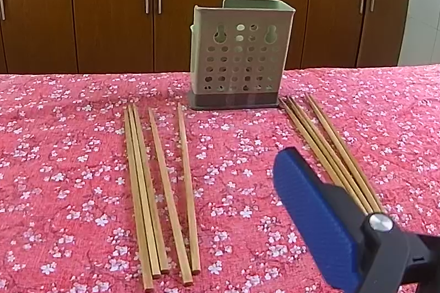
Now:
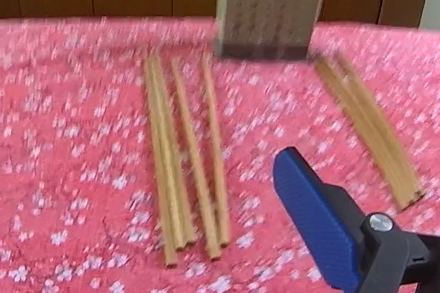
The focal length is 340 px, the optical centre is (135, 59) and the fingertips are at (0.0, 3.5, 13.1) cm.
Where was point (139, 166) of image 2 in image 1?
[119, 207]
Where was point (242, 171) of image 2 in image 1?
[213, 209]
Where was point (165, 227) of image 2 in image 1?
[143, 258]
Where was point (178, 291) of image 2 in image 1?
out of view
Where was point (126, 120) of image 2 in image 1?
[107, 166]
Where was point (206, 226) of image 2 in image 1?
[179, 257]
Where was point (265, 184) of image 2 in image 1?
[235, 219]
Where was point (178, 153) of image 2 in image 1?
[154, 195]
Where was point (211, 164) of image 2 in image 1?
[184, 203]
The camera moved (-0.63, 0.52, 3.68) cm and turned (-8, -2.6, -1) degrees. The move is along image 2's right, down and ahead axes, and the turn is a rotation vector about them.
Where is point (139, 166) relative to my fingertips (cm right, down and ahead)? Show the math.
Same point in image 1: (119, 207)
Lens distortion: too large to triangulate
Estimated depth ~ 27.5 cm
Right of the camera ~ 0.4 cm
Down from the camera ~ 9.0 cm
Offset = (right, down, depth) - fingertips = (0.4, 9.0, 27.5) - (0.0, 3.5, 13.1) = (0.4, 5.5, 14.4) cm
Between the fingers? no
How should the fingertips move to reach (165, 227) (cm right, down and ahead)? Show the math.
Same point in image 1: (143, 258)
Lens distortion: too large to triangulate
Estimated depth ~ 21.6 cm
Right of the camera ~ 2.1 cm
Down from the camera ~ 11.8 cm
Offset = (right, down, depth) - fingertips = (2.1, 11.8, 21.6) - (0.0, 3.5, 13.1) = (2.1, 8.3, 8.5) cm
Between the fingers? no
